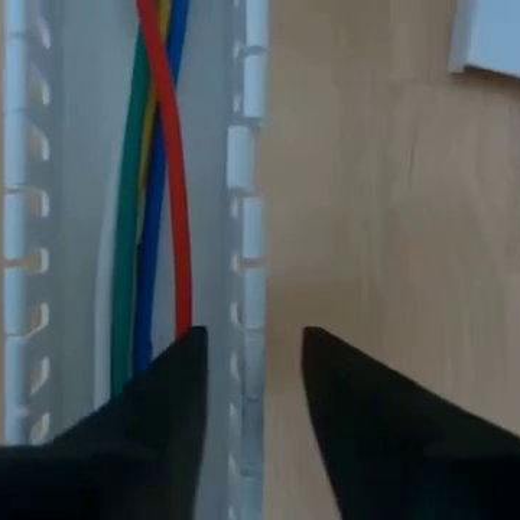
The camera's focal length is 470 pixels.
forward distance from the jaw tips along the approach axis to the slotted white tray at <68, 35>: 4.4 cm
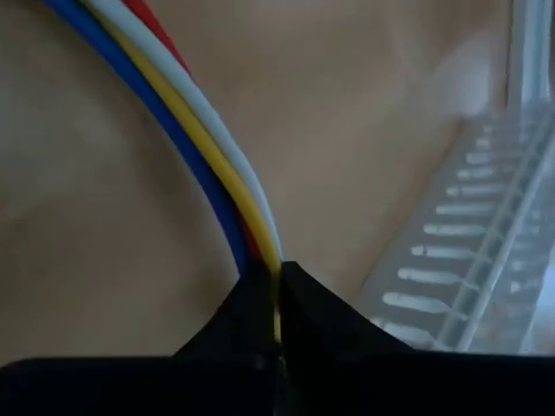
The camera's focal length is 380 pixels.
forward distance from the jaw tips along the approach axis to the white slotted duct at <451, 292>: 3.3 cm
